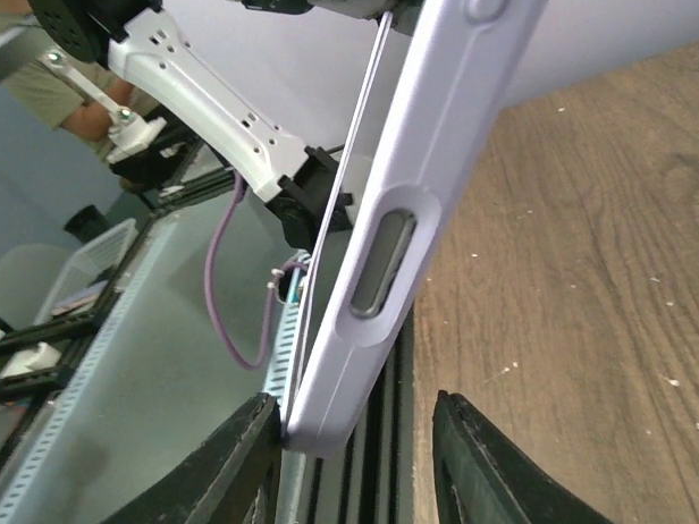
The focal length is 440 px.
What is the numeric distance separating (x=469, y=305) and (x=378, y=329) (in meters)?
0.387

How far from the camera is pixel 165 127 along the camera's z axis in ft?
4.460

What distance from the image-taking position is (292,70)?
2.297ft

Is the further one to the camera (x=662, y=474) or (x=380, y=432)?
(x=380, y=432)

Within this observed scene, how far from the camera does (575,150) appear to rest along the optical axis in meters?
0.513

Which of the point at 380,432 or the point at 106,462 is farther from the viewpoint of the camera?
the point at 106,462

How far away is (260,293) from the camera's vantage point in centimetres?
60.5

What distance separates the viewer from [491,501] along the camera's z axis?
0.225 feet

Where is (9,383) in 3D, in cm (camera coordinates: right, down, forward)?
(-55.9, 20.1, 72.2)

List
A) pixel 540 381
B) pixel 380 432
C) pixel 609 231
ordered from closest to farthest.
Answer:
pixel 540 381 < pixel 380 432 < pixel 609 231

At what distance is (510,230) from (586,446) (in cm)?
23.4

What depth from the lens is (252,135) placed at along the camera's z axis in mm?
417

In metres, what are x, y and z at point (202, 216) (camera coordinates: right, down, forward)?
(-0.284, -0.089, 0.857)

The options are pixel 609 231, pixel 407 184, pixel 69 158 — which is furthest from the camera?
pixel 69 158

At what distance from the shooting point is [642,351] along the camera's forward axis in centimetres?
33.5

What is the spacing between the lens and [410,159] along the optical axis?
53 mm

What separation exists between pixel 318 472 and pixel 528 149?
0.445 m

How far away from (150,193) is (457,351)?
5.605 feet

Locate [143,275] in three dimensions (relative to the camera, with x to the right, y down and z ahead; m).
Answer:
(-0.374, 0.024, 0.801)

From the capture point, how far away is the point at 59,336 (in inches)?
30.10

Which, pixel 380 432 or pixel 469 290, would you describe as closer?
pixel 380 432

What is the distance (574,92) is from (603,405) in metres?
0.443

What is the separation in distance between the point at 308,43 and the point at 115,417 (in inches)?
23.25
